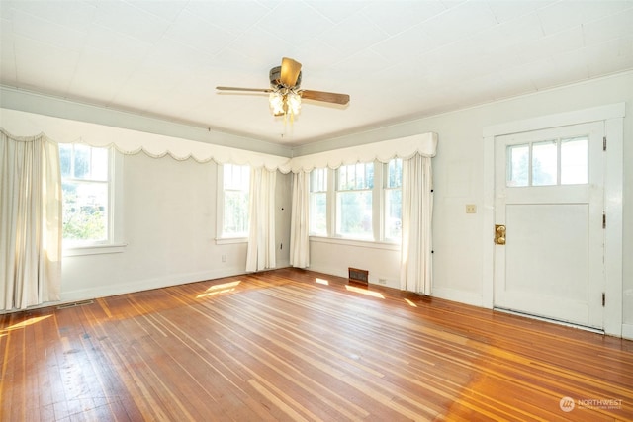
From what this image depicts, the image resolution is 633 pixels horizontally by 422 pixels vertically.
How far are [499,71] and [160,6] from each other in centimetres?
307

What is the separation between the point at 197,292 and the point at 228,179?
2.13 meters

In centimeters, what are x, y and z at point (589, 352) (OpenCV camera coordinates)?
(245, 127, 267)

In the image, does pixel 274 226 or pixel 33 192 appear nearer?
pixel 33 192

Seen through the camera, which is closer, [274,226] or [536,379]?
[536,379]

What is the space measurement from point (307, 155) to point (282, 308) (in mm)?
3344

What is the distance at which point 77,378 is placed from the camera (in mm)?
2213

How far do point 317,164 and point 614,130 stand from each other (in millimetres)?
4109

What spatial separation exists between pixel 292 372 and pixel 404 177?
10.8 feet

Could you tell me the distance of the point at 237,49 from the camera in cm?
261

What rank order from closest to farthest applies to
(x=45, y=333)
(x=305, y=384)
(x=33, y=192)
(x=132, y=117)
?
(x=305, y=384) < (x=45, y=333) < (x=33, y=192) < (x=132, y=117)

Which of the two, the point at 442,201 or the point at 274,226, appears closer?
the point at 442,201

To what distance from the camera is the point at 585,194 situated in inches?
125

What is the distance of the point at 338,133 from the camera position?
216 inches

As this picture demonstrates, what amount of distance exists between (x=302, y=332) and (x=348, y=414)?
1.29 m

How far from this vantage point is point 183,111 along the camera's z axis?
430cm

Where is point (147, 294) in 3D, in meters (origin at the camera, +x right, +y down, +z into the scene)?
(-2.49, 1.23, 4.39)

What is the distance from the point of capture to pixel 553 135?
11.0 feet

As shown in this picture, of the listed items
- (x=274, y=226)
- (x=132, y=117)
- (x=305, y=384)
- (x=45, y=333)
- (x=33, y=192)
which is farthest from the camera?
(x=274, y=226)

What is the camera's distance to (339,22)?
2215 mm

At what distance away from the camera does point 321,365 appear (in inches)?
95.7

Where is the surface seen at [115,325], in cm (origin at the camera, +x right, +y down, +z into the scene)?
(-216, 123, 319)

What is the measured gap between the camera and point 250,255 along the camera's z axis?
5684 millimetres
